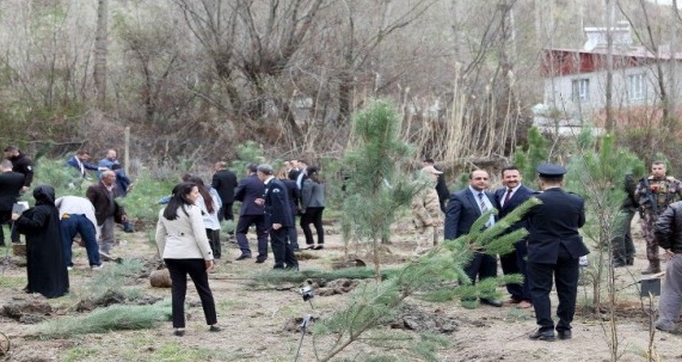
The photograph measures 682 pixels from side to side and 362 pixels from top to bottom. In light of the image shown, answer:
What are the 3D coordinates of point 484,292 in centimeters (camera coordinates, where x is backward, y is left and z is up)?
(-717, -98, -76)

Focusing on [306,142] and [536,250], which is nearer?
[536,250]

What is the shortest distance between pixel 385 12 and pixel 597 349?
24909 millimetres

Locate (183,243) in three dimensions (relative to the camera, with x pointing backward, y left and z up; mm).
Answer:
(-9888, 1490, -587)

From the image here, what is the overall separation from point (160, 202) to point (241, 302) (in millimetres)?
4194

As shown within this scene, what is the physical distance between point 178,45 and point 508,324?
2320 cm

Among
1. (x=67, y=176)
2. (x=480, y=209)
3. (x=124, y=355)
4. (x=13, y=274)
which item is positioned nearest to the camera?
(x=124, y=355)

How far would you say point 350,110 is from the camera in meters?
31.3

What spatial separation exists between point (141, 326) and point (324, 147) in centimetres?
2025

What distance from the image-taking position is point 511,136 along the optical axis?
30618 millimetres

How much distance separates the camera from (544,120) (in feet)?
112

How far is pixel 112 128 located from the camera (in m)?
31.0

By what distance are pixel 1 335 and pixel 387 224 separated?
5.28m

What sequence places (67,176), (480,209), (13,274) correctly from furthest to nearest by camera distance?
(67,176), (13,274), (480,209)

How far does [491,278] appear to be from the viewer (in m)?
7.26

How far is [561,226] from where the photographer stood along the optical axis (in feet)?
31.8

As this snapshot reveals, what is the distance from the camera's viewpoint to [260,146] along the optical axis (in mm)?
28628

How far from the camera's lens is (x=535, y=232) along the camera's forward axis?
9.77 m

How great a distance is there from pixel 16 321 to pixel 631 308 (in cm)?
663

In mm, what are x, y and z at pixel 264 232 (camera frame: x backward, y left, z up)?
(-16465, 1203, -808)

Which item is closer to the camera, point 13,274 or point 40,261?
point 40,261

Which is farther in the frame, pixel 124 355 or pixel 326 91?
pixel 326 91

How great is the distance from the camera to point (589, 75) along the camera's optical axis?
44962 millimetres
